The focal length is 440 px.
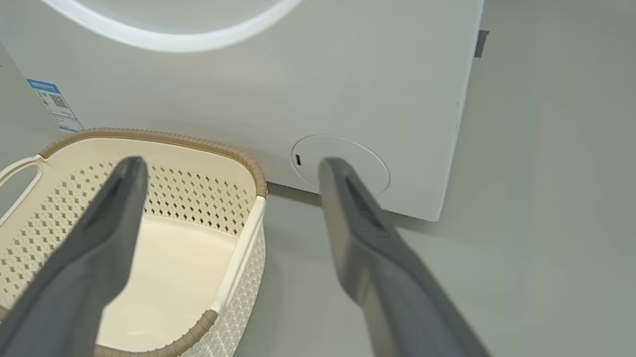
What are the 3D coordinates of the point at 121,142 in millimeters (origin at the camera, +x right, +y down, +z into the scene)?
(-213, -39, 446)

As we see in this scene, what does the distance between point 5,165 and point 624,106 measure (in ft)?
2.809

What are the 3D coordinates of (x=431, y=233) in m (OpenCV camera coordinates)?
(0.114, 0.057, 0.495)

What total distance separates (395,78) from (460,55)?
0.050 m

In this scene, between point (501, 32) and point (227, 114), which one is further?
point (501, 32)

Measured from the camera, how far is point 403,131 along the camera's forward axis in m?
0.413

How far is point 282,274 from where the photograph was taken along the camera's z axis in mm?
467

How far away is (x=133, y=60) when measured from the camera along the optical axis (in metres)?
0.436

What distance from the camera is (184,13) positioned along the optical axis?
0.394 meters

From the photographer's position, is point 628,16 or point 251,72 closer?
point 251,72

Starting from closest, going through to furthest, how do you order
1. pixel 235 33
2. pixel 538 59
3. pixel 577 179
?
pixel 235 33 < pixel 577 179 < pixel 538 59

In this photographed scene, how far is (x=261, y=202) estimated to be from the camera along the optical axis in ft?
1.180

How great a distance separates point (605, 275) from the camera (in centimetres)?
45.4

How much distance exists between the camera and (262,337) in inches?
16.54

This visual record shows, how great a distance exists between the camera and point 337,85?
39.3 centimetres

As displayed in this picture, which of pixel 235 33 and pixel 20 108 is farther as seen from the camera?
pixel 20 108

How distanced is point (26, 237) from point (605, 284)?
0.556 m

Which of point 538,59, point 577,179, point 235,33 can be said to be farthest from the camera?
point 538,59

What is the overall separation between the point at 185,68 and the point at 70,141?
0.518 feet

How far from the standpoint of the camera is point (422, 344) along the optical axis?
0.072m

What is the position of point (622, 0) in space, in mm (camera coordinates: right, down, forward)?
(472, -282, 782)

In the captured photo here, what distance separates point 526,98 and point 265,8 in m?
0.409

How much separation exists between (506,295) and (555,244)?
8.0 cm
